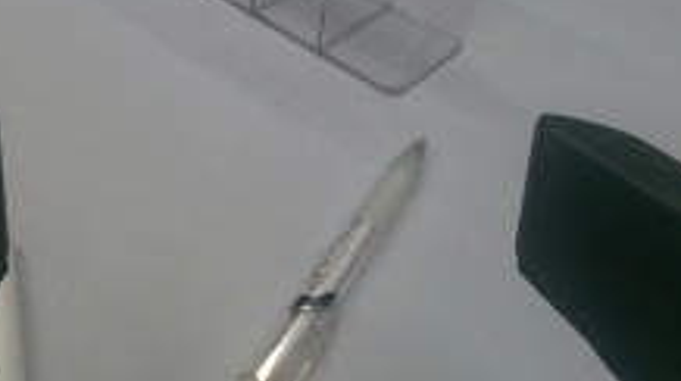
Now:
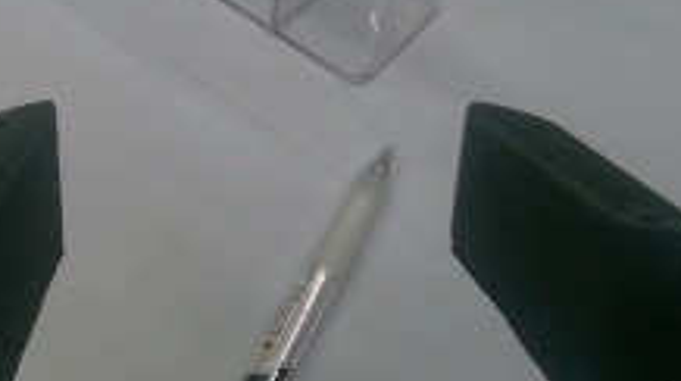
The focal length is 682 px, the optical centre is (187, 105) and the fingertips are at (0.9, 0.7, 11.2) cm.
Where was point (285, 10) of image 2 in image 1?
[328, 37]
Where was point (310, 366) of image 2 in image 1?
[353, 302]
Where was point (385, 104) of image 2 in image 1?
[417, 111]
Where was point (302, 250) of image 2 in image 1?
[345, 210]
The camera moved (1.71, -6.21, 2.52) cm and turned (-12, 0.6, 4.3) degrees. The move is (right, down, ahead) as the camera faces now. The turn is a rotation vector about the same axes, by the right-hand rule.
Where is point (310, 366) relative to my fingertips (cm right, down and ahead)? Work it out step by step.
Same point in image 1: (353, 302)
Lens distortion: small
Without the rotation = (353, 302) rotated by (12, -0.6, -4.3) degrees = (348, 142)
Shift in y = 142 - 366 = -224 px
Pixels from centre = 142 - 105 = 37 px
Depth = (focal length * move down - pixels from centre * move ahead) / shift = (682 * (-6.21) - 37 * 2.52) / (-224) = (-4235.22 - 93.24) / (-224) = -4328.46 / (-224) = 19.3 cm
Right of the camera = (x - centre x) * depth / focal length = (310 - 187) * 19.3 / 682 = 3.5 cm
Down from the camera = (y - centre y) * depth / focal length = (366 - 105) * 19.3 / 682 = 7.4 cm
Offset = (right, down, depth) - fingertips = (3.5, 7.4, 19.3) - (0.9, 0.7, 11.2) = (2.6, 6.7, 8.1) cm
Between the fingers? no
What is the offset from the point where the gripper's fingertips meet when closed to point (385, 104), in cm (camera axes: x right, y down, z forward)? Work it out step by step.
Same point in image 1: (417, 111)
Lens distortion: small
Without the rotation = (417, 111) rotated by (12, -0.6, -4.3) degrees = (409, -51)
Shift in y = -51 - 104 = -155 px
Pixels from centre = -51 - 105 = -156 px
Depth = (focal length * move down - pixels from centre * move ahead) / shift = (682 * (-6.21) - (-156) * 2.52) / (-155) = (-4235.22 - (-393.12)) / (-155) = -3842.1 / (-155) = 24.8 cm
Right of the camera = (x - centre x) * depth / focal length = (385 - 187) * 24.8 / 682 = 7.2 cm
Down from the camera = (y - centre y) * depth / focal length = (104 - 105) * 24.8 / 682 = 0.0 cm
Offset = (right, down, depth) - fingertips = (7.2, 0.0, 24.8) - (0.9, 0.7, 11.2) = (6.3, -0.7, 13.6) cm
Between the fingers? no
